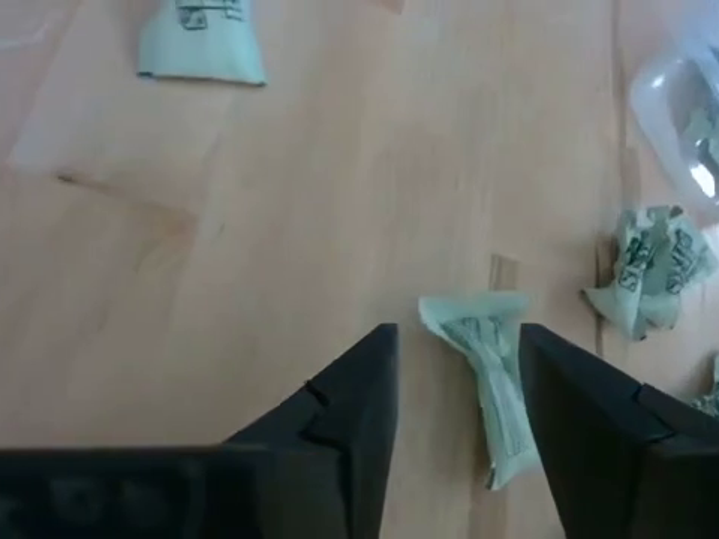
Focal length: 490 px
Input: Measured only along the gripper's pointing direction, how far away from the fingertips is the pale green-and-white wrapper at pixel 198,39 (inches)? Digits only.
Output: 2.1
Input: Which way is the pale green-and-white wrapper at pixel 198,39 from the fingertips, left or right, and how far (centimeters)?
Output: left: 7.3
